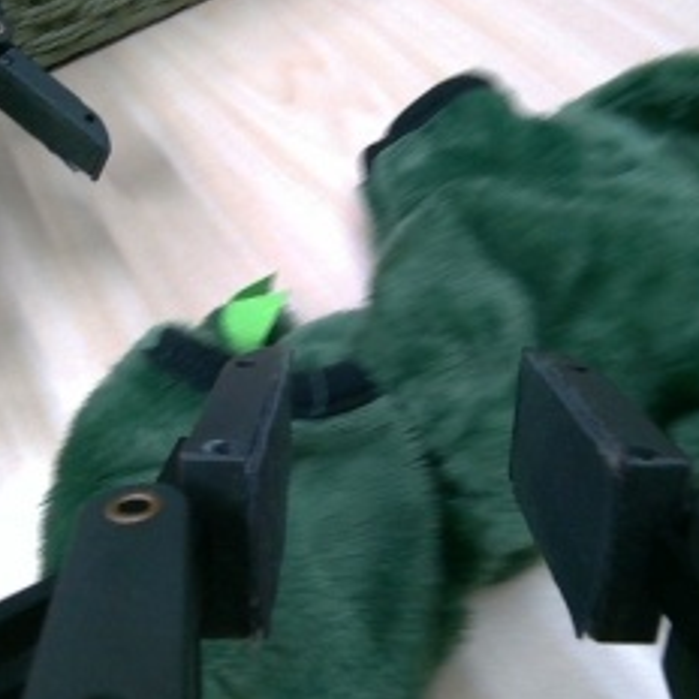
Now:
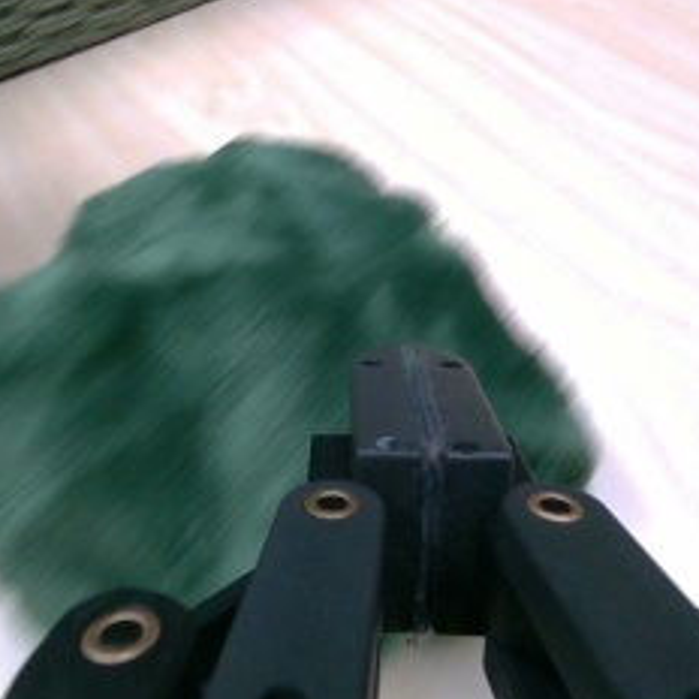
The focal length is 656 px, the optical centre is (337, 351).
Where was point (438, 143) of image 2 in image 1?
hidden
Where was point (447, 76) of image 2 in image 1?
[560, 46]
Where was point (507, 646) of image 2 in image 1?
on the gripper
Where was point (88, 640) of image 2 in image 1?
on the gripper
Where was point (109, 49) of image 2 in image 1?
[170, 26]
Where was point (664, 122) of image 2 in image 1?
out of view
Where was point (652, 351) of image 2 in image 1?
out of view
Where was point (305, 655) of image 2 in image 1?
on the gripper
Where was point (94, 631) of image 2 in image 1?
on the gripper
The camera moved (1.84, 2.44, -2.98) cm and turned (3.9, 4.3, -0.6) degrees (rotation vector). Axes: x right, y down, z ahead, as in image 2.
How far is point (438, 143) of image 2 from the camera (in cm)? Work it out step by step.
Same point in image 1: hidden, so can't triangulate
Estimated depth ≈ 26.8 cm
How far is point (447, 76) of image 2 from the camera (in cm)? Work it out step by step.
Same point in image 1: (560, 46)
Lens distortion: small
With the camera's turn undone = (560, 46) rotated by (-3.9, -4.3, 0.6) degrees = (504, 107)
Parallax in x = 504 − 447 = 57 px
Pixels from centre = 504 − 337 = 167 px
Depth = (focal length × move right − pixels from centre × move ahead) / parallax = (656 × 1.84 − 167 × (-2.98)) / 57 = (1207.04 − (-497.66)) / 57 = 1704.7 / 57 = 29.9 cm
